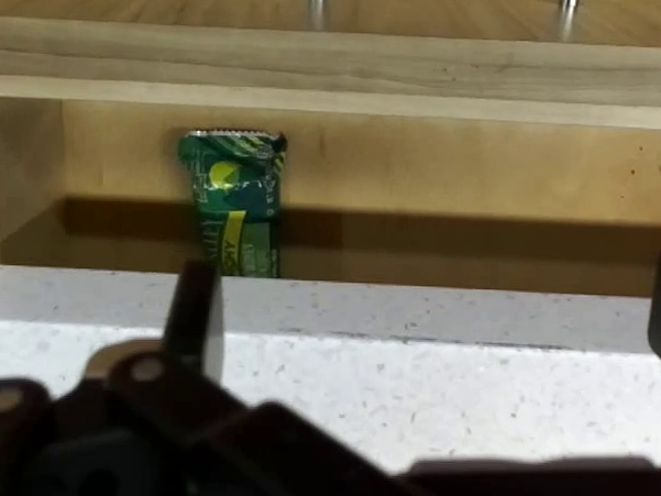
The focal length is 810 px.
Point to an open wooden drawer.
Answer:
[389, 62]

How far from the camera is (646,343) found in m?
0.258

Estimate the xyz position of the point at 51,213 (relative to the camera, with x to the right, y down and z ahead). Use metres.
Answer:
(-0.125, -0.015, 0.353)

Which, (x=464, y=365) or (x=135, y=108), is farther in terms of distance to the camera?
(x=135, y=108)

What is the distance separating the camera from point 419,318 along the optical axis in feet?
0.851

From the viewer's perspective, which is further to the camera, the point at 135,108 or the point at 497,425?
the point at 135,108

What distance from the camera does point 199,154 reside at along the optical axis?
0.371m

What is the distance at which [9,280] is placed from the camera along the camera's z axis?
26.7cm

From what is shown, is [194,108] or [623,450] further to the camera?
[194,108]

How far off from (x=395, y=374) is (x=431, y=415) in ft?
0.068

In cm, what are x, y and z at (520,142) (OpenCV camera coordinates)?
(8.8, -4.9, 37.9)

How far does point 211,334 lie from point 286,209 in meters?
0.258

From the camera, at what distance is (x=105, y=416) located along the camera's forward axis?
0.113m

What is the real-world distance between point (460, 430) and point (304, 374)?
0.055m

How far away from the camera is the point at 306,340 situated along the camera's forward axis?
0.248 metres

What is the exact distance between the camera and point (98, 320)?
0.825 feet

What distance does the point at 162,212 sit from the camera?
0.386 meters

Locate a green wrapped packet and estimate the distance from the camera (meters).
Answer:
(238,199), 0.375 meters
